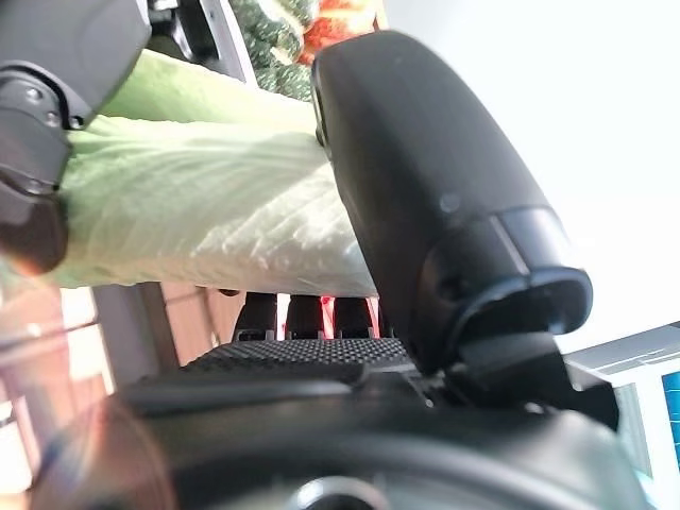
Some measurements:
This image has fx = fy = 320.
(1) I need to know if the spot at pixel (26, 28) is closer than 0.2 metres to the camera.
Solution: yes
